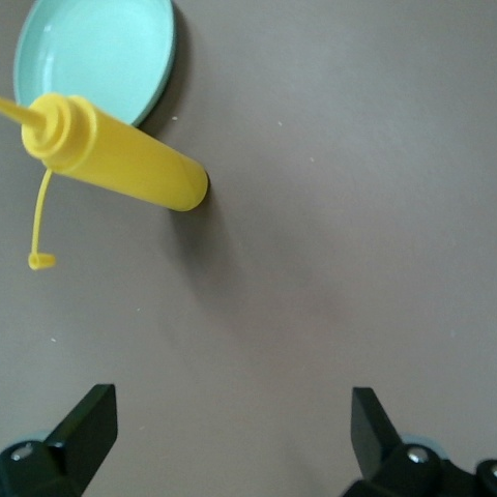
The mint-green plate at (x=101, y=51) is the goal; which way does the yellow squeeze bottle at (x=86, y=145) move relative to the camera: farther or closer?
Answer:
farther
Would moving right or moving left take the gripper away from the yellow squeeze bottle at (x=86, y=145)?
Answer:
right
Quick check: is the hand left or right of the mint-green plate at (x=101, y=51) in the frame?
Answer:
right
